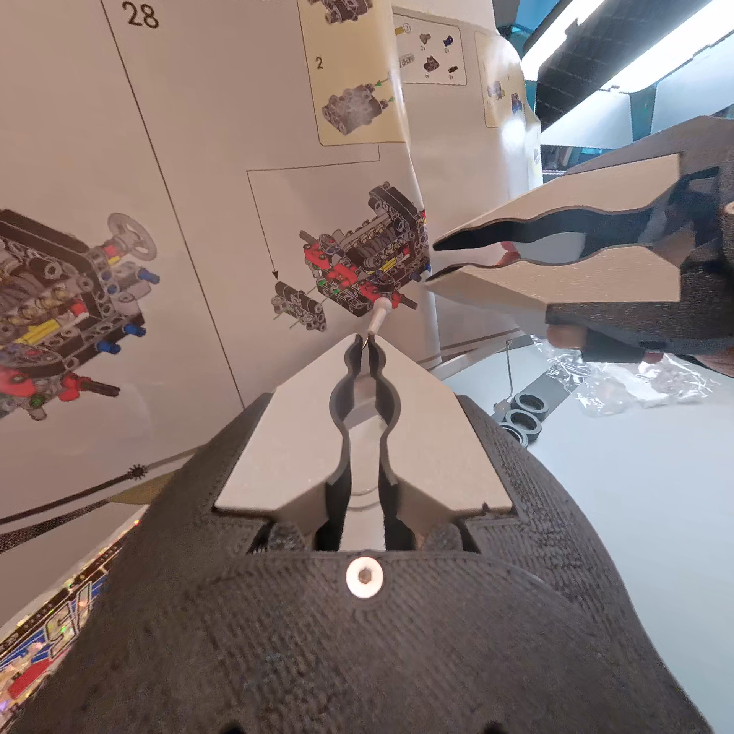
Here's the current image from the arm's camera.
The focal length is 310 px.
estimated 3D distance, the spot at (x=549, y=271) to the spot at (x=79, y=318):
0.179 m
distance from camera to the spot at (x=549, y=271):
0.132 m
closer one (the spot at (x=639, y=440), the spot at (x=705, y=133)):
the spot at (x=705, y=133)
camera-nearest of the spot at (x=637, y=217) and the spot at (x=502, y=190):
the spot at (x=637, y=217)
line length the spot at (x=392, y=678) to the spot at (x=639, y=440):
0.480 m
